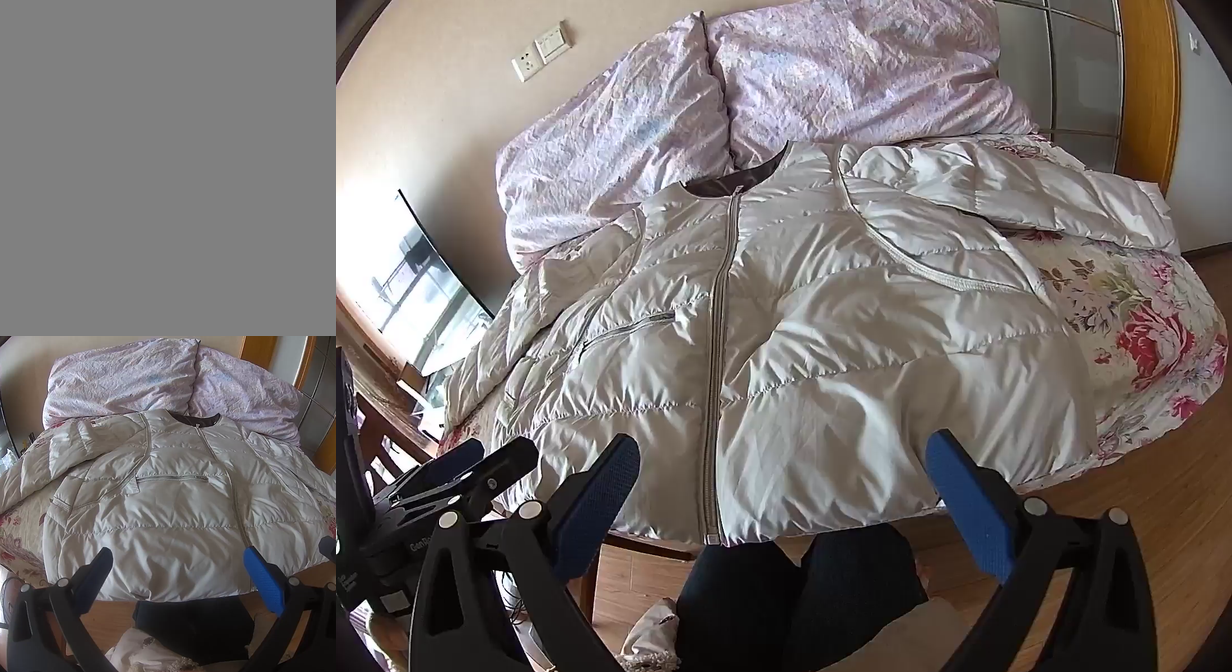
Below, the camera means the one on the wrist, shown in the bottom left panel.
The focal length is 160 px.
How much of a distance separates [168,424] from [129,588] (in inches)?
15.92

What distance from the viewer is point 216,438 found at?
1.285 ft

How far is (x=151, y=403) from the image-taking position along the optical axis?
464 millimetres

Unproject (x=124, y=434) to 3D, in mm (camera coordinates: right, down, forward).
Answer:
(-108, -171, 353)

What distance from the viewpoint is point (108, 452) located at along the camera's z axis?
0.977ft

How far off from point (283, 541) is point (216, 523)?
0.113 meters

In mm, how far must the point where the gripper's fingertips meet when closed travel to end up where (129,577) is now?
66

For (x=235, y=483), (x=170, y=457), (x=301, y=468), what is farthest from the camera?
(x=301, y=468)

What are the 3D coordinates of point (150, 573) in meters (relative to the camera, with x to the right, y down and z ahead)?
(-0.019, 0.072, 0.152)

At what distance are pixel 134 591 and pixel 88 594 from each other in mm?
86

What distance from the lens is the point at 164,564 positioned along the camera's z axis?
16.0 centimetres

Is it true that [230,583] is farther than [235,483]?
No

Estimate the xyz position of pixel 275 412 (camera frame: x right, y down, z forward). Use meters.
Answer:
(0.428, -0.375, 0.447)

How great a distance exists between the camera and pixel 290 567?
0.521ft

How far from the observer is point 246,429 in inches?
18.78

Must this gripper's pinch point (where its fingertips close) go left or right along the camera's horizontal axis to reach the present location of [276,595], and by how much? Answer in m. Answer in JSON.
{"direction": "right", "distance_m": 0.043}

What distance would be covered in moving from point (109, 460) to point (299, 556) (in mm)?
368

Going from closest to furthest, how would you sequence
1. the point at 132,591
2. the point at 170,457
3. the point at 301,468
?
the point at 132,591 < the point at 170,457 < the point at 301,468

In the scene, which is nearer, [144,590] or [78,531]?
[144,590]

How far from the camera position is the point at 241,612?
309 millimetres

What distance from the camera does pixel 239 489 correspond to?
243mm

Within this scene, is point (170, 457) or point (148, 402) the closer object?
point (170, 457)

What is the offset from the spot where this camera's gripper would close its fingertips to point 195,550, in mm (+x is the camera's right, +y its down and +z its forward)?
(22, 17, 43)

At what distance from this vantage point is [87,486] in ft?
0.787

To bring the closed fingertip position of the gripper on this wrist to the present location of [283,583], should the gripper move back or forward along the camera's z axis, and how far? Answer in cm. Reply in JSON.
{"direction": "back", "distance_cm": 7.4}

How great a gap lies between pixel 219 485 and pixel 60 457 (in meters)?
0.318

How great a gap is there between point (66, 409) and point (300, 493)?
0.810 metres
